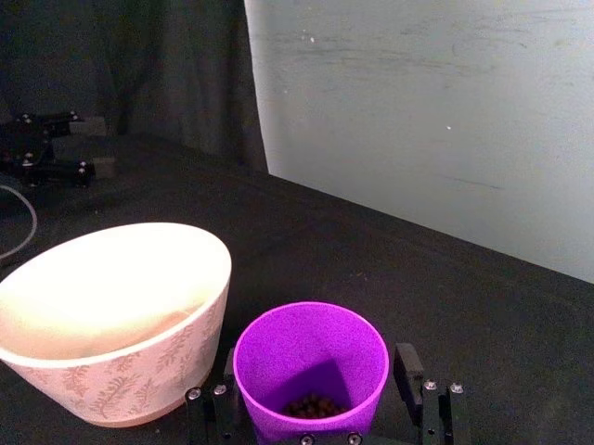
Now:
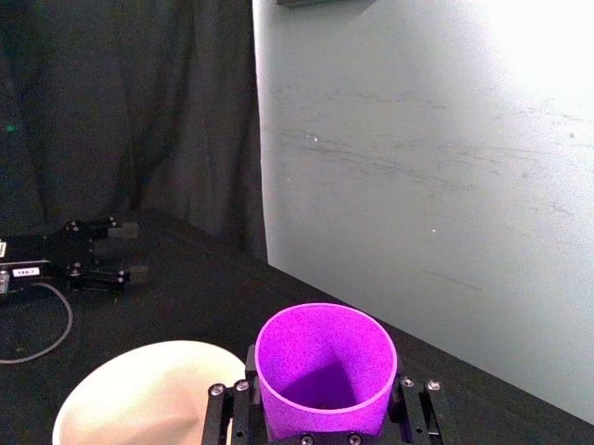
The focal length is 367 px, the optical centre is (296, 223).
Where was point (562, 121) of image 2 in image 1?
out of view
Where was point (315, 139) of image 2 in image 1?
[311, 39]
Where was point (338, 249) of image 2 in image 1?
[343, 164]
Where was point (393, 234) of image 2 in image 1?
[403, 138]
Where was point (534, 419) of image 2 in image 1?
[569, 298]
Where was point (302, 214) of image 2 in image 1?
[303, 130]
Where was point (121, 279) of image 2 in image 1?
[82, 170]
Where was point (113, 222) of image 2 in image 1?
[75, 116]
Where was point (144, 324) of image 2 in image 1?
hidden
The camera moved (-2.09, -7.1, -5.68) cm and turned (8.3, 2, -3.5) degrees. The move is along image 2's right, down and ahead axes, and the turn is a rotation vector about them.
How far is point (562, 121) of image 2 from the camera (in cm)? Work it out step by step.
Match in image 1: out of view, so can't triangulate
Estimated depth ~ 54.3 cm
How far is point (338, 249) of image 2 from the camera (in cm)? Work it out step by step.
Match in image 1: (343, 164)
Lens distortion: small
Corrected for the turn = (343, 164) rotated by (-8.3, -2, 3.5) degrees = (331, 220)
Disparity in y = 220 - 249 = -29 px
Pixels from centre = 220 - 223 = -3 px
Depth = (focal length * move down - pixels from centre * move ahead) / disparity = (367 * (-7.1) - (-3) * (-5.68)) / (-29) = (-2605.7 - 17.04) / (-29) = -2622.74 / (-29) = 90.4 cm
